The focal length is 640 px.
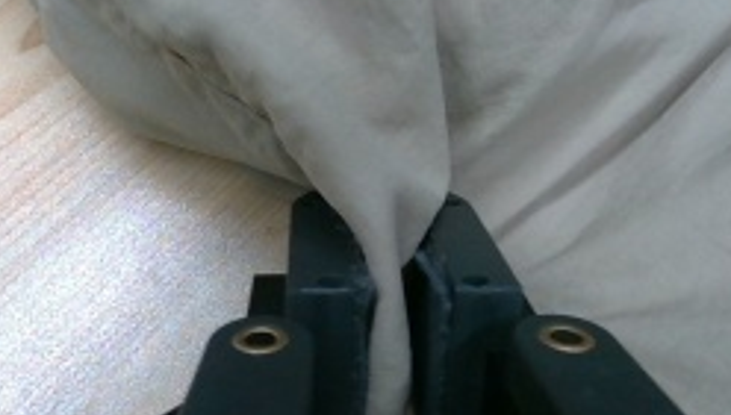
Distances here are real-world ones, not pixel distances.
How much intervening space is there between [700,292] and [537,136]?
3.5 cm

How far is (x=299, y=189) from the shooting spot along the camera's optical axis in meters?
0.111

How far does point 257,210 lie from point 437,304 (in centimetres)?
4.5

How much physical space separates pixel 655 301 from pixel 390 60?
54 mm

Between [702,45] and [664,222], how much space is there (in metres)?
0.035

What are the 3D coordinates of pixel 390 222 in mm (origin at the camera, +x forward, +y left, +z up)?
(89, -3, -2)

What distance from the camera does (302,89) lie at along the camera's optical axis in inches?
3.41

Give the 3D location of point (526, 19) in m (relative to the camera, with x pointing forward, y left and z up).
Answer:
(0.104, -0.025, 0.029)

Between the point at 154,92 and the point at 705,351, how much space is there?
3.67 inches

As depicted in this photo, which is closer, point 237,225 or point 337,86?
point 337,86

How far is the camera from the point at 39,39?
0.127 meters

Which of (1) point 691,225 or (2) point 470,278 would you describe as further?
(1) point 691,225

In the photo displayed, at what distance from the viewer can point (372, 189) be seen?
89 millimetres

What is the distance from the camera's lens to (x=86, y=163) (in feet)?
0.386

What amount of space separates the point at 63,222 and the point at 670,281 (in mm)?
102

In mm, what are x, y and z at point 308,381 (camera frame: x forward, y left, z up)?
(66, 6, -18)

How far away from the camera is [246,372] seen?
0.067m

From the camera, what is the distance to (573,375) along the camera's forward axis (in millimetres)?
66

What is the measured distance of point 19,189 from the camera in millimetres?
114

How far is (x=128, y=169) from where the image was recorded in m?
0.118

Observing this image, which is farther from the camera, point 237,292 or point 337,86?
point 237,292
